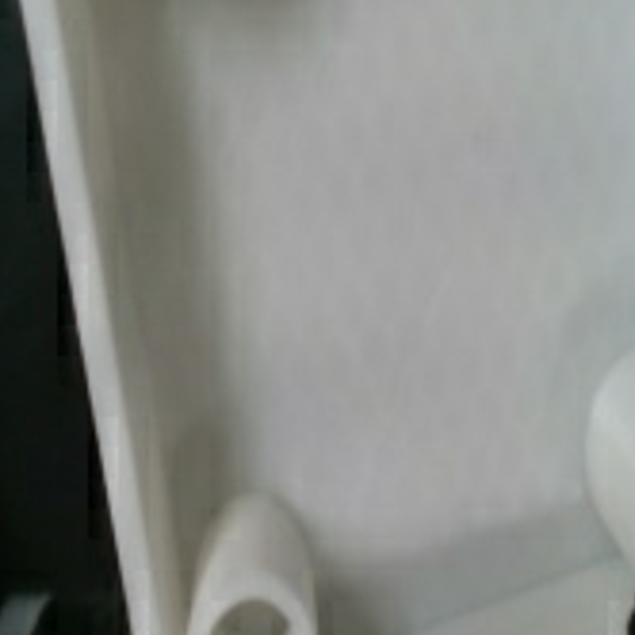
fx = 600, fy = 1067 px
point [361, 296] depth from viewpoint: 158 millimetres.
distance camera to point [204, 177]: 150 millimetres.
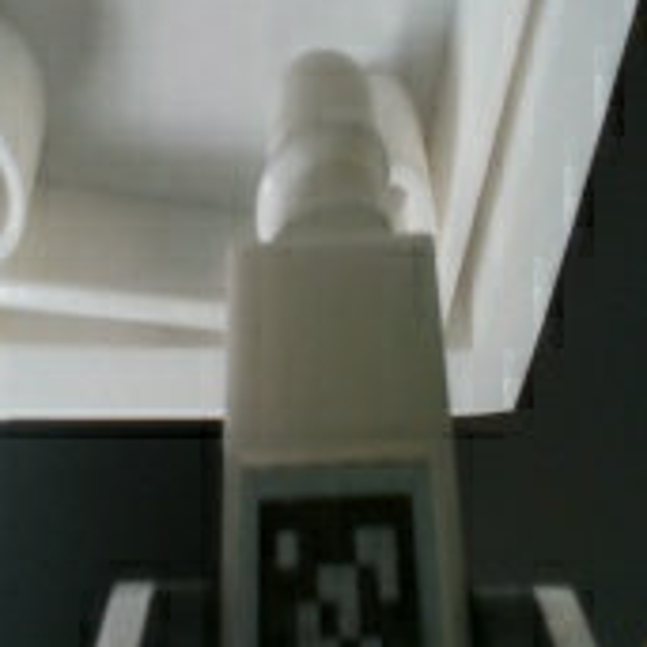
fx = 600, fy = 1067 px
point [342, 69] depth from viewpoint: 100 millimetres.
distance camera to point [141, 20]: 166 millimetres.
